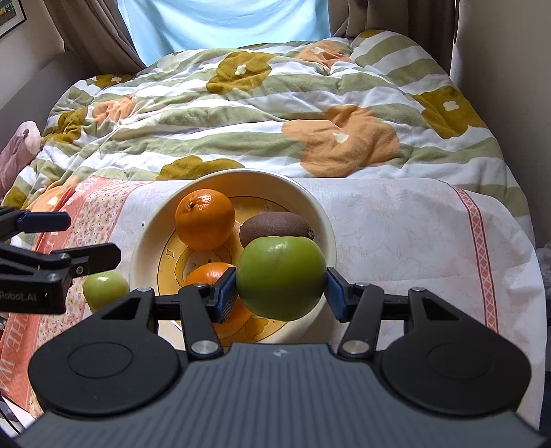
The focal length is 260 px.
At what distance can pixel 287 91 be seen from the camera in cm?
67.2

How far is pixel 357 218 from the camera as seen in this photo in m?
0.26

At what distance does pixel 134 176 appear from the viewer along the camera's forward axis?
643mm

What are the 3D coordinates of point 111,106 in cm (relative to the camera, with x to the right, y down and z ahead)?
(-71.5, -45.7, 85.7)

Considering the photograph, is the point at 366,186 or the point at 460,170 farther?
the point at 460,170

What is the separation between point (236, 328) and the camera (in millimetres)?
203

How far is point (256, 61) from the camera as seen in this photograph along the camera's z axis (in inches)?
30.08

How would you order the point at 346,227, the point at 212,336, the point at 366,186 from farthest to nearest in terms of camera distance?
1. the point at 366,186
2. the point at 346,227
3. the point at 212,336

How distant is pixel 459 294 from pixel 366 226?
0.12 metres

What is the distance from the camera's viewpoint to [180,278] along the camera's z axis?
242 mm

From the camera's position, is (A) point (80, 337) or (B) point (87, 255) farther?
(B) point (87, 255)

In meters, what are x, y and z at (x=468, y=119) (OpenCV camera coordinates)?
(0.507, -0.250, 0.511)

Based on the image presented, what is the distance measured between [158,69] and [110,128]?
1.474ft

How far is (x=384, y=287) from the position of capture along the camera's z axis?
21.2cm

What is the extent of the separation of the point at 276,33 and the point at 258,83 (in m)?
0.68

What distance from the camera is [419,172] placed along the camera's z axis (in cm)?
48.4

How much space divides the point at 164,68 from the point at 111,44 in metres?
0.47

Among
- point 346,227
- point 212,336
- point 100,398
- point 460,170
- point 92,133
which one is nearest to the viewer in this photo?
point 100,398

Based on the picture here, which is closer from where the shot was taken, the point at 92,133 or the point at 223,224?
the point at 223,224

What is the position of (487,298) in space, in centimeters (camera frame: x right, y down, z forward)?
(20.6, 8.5, 18.0)

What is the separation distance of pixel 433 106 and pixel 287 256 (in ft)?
2.49

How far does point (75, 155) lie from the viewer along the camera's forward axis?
0.77 metres

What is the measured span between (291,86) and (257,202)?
0.53 meters
